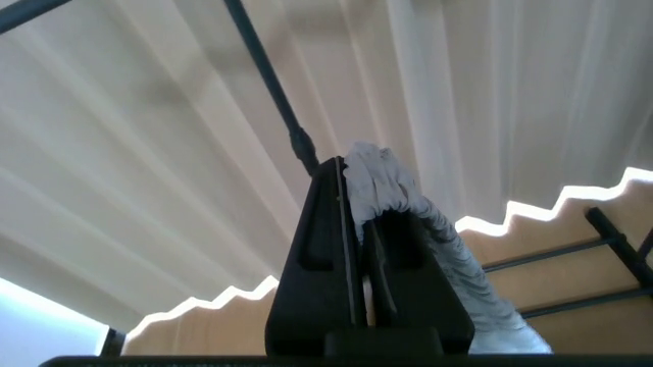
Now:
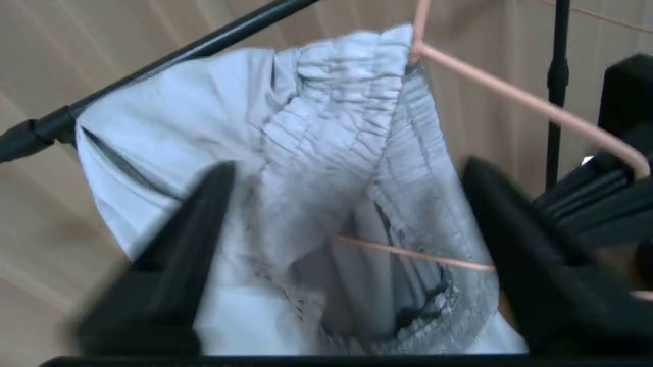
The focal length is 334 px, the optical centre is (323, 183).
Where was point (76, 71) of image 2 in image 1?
out of view
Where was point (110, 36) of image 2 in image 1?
out of view
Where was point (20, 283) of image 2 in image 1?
[126, 133]
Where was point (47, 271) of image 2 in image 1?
[148, 126]
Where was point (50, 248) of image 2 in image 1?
[153, 103]
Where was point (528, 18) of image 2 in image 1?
out of view
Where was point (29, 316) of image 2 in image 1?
[130, 166]
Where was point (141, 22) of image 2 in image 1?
out of view
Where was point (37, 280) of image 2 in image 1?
[139, 133]
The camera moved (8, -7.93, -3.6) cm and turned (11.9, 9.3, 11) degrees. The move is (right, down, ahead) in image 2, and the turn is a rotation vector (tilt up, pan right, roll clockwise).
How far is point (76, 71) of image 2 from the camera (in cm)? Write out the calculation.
Same point in image 1: out of view, so can't triangulate
Estimated depth ≈ 48.8 cm
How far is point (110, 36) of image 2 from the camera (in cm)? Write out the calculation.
Same point in image 1: out of view, so can't triangulate
Estimated depth ≈ 48.9 cm
